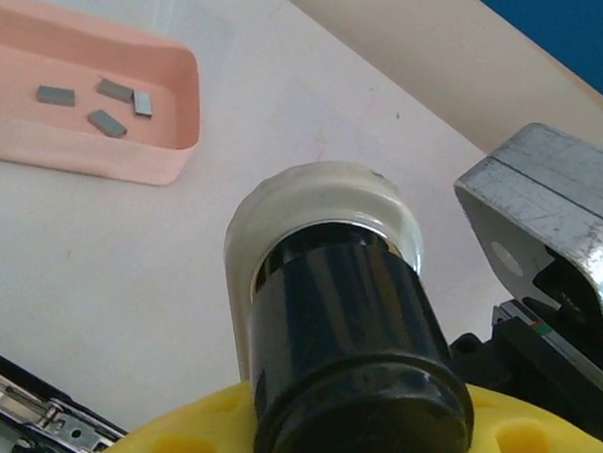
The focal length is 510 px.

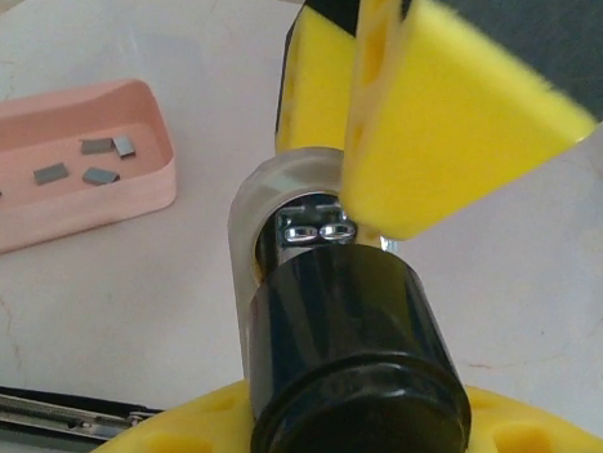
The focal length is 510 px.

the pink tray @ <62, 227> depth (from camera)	38 centimetres
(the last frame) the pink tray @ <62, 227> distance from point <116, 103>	13 centimetres
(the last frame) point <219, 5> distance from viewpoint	64 centimetres
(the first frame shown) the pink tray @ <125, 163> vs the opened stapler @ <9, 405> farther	The pink tray
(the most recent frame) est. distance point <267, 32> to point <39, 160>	29 centimetres
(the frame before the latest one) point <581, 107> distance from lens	59 centimetres
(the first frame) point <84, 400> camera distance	27 centimetres
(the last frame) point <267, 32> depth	59 centimetres
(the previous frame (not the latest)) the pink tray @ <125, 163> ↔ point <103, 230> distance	5 centimetres
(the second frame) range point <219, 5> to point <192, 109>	22 centimetres
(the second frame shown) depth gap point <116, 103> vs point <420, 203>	37 centimetres
